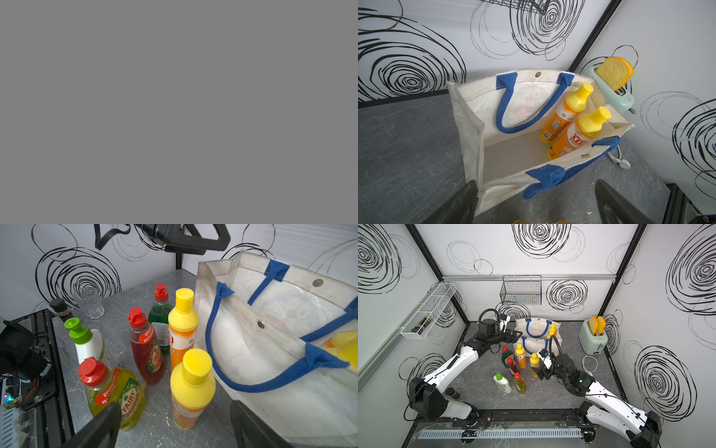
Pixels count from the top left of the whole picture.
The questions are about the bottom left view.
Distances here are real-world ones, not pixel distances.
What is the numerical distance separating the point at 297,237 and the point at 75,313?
84.8 centimetres

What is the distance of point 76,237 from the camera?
1.592 feet

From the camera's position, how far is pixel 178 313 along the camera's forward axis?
0.659 feet

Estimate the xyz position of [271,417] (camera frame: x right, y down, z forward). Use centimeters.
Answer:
(18.5, 14.6, 24.0)

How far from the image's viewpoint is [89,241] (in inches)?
20.24

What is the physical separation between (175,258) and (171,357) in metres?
0.728

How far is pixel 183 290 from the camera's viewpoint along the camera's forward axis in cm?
19.1

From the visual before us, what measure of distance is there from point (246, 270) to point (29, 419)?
24.15 inches

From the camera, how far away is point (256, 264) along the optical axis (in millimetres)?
290

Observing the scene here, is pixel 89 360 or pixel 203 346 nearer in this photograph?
pixel 89 360

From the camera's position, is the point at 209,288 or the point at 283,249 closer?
the point at 209,288

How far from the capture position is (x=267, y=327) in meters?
0.170

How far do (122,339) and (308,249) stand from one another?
66.2 centimetres

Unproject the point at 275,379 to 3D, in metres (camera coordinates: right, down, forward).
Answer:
(0.142, 0.057, 0.175)

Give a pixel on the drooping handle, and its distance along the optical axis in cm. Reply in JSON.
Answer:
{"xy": [249, 388], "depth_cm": 21.8}

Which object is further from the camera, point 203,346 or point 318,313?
point 203,346

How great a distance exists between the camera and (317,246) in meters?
0.373

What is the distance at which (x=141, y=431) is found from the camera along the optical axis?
280 mm
